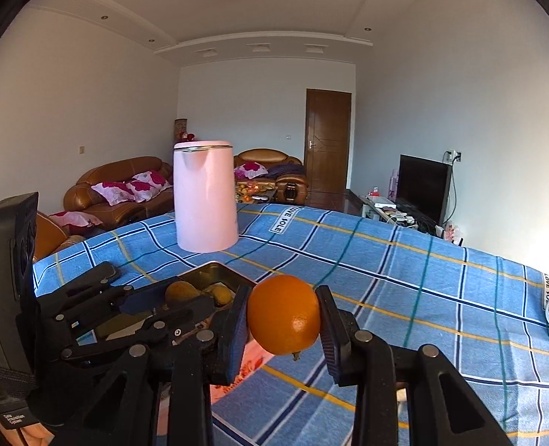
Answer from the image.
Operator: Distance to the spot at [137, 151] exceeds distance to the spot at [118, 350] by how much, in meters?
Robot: 3.01
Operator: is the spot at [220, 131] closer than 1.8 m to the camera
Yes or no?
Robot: no
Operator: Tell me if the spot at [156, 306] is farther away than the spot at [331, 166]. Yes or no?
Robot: no
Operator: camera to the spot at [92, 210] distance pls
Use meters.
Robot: 1.65
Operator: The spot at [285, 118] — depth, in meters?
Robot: 3.97
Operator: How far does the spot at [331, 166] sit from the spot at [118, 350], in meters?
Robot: 4.52
